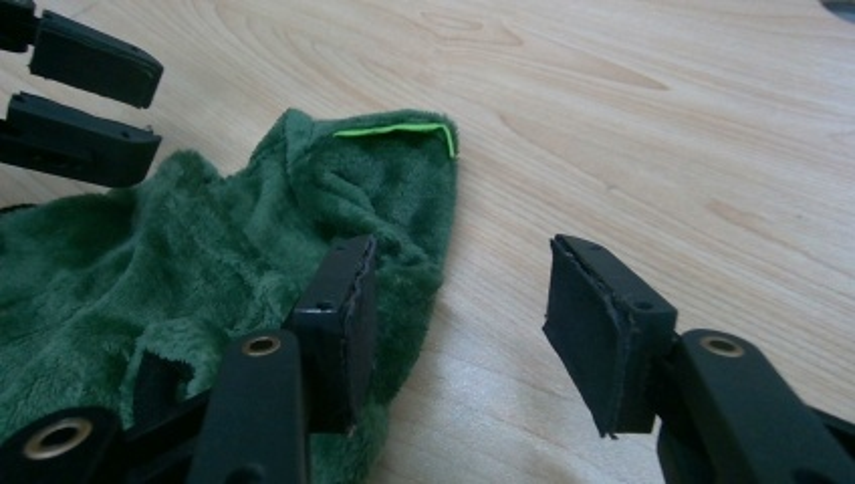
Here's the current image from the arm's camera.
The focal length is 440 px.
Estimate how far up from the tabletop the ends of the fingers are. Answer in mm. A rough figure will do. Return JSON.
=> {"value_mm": 43}
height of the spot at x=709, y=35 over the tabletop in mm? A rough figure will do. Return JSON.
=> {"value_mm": 0}
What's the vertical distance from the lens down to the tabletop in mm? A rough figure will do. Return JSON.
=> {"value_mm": 144}
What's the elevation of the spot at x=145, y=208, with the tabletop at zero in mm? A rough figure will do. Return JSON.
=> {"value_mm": 16}
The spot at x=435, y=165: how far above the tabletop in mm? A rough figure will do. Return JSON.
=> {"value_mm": 20}
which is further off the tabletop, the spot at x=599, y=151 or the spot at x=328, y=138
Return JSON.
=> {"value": "spot at x=328, y=138"}
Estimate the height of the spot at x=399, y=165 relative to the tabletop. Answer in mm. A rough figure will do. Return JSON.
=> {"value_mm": 21}
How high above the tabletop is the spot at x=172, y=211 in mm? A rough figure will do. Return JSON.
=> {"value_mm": 18}
